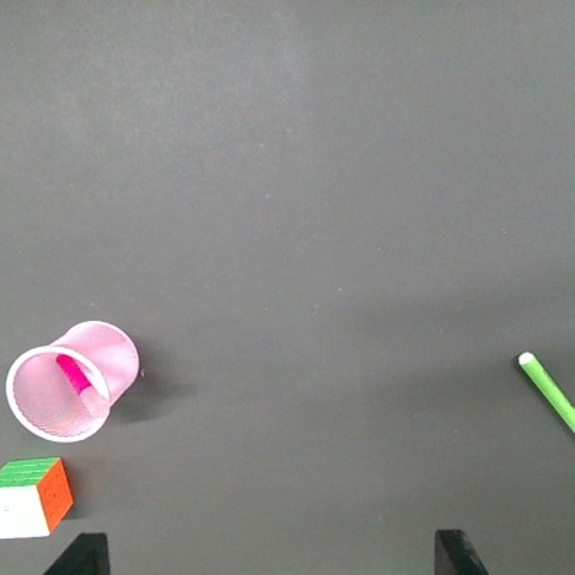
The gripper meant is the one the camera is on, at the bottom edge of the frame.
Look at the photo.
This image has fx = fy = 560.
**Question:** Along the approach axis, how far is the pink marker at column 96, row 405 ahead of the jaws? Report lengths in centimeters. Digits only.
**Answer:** 32.3

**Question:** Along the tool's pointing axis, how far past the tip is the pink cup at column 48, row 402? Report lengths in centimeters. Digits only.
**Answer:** 36.6

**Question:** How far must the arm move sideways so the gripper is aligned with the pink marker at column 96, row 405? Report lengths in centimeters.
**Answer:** left 17.5

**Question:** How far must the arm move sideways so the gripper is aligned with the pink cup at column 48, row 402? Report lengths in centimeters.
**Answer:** left 23.7

